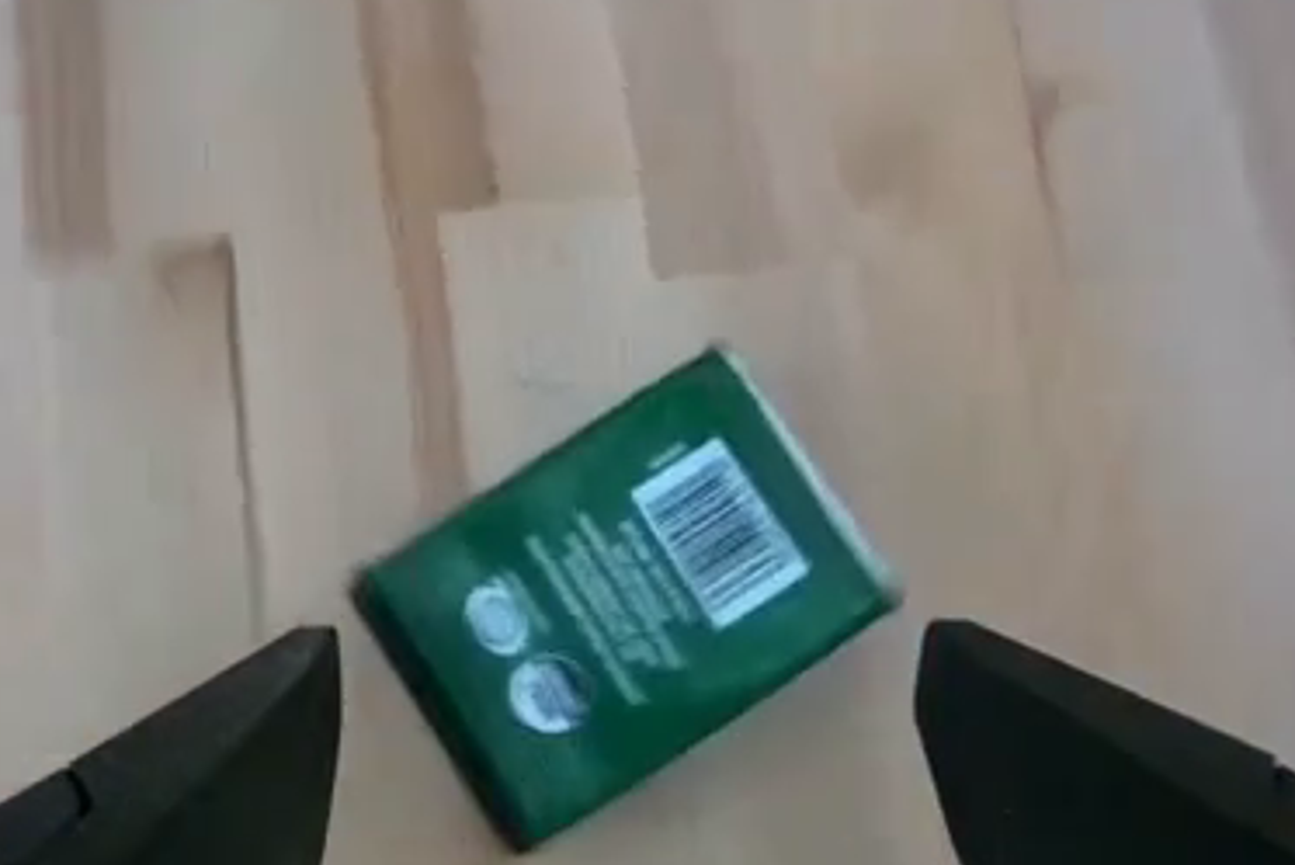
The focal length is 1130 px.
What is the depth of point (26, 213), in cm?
23.9
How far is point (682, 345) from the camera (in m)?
0.236
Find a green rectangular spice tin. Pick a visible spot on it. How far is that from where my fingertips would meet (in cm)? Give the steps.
Where the fingertips would meet: pixel (635, 670), depth ~ 11.0 cm
Green rectangular spice tin: pixel (633, 588), depth ~ 19.7 cm
Ahead = object depth - fingertip depth = 19.7 - 11.0 = 8.7 cm
Right of the fingertips ~ 0.8 cm
Down from the fingertips ~ 0.1 cm
Straight-line distance = sqrt(ahead**2 + right**2 + down**2) = sqrt(8.7**2 + 0.8**2 + 0.1**2) = 8.7 cm
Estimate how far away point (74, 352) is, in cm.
23.4
